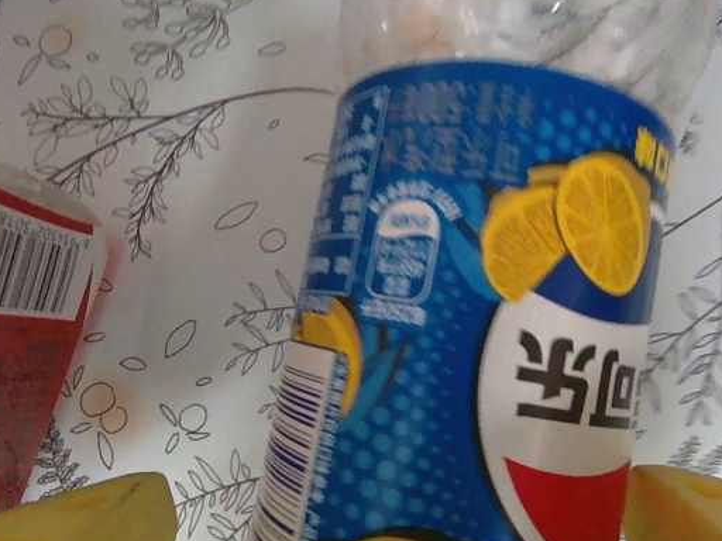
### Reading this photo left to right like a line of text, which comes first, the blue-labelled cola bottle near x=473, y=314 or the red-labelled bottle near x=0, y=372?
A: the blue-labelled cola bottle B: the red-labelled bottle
B

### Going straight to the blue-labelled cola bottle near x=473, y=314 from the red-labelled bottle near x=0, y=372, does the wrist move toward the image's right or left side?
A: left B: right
B

